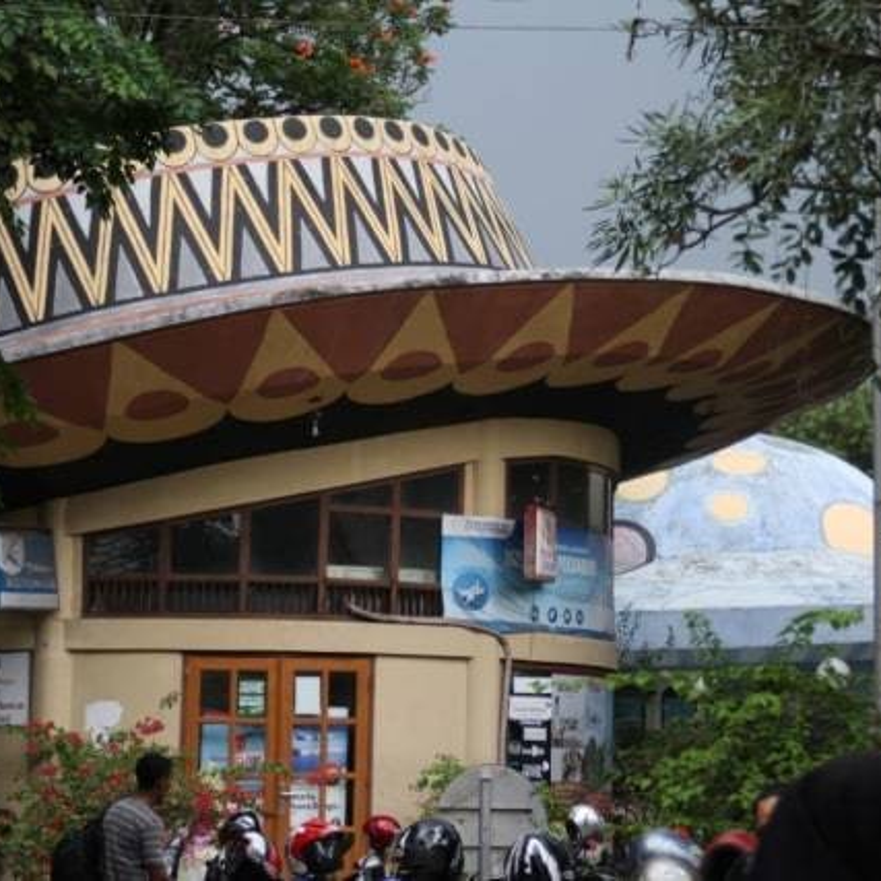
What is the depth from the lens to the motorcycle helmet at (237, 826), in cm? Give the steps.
Opposite edges: (219, 830), (260, 823)
Actual size parallel to the image plane ≈ 28.2 cm
Size in the image = √((260 − 219)² + (830 − 823)²) = 42 px
Focal length ≈ 2610 px
Distance from the camera = focal length × actual size / size in the image = 2610 × 28.2 / 42 = 1752.4 cm
